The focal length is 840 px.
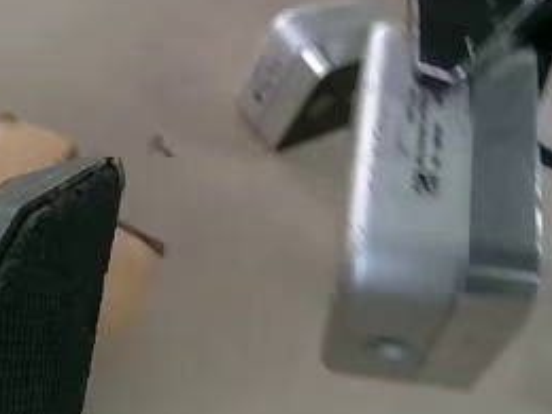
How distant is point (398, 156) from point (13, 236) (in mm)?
48

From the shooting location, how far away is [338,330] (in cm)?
11.0

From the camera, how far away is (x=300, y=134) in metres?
0.248

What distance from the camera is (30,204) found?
0.082 m

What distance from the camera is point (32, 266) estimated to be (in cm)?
7.6

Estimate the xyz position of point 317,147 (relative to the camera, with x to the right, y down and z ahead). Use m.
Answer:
(0.013, -0.018, 0.256)

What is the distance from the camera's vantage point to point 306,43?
0.736 feet

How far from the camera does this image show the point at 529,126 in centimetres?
10.6

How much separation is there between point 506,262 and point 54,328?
0.051 metres

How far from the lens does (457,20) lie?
0.105 m

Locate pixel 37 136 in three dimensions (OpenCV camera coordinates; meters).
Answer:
(-0.047, -0.014, 0.171)

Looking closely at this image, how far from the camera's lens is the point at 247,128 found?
249 millimetres

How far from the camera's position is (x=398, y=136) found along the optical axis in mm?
104

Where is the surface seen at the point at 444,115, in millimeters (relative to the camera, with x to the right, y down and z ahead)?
(22, -12, 106)
